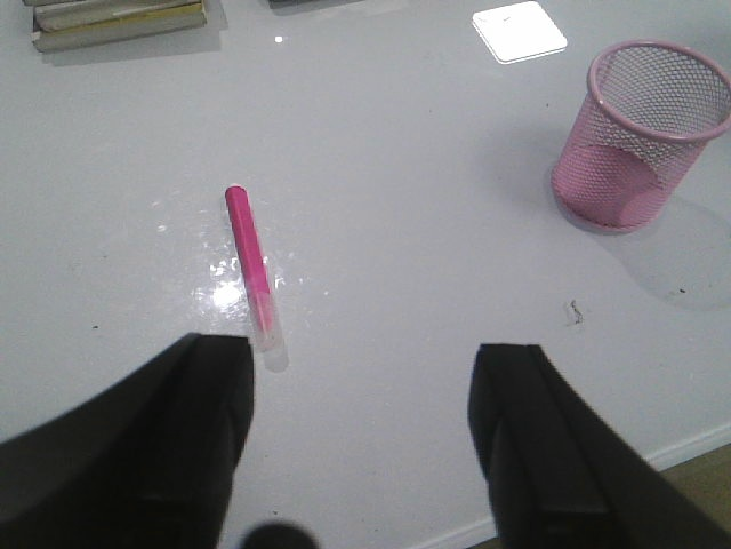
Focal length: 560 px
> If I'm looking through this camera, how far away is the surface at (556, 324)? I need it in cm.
36.9 cm
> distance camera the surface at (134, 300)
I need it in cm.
38.0 cm
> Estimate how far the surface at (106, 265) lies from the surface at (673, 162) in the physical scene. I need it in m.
0.376 m
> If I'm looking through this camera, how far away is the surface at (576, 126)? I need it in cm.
38.6 cm
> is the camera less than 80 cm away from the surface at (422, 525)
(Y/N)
Y
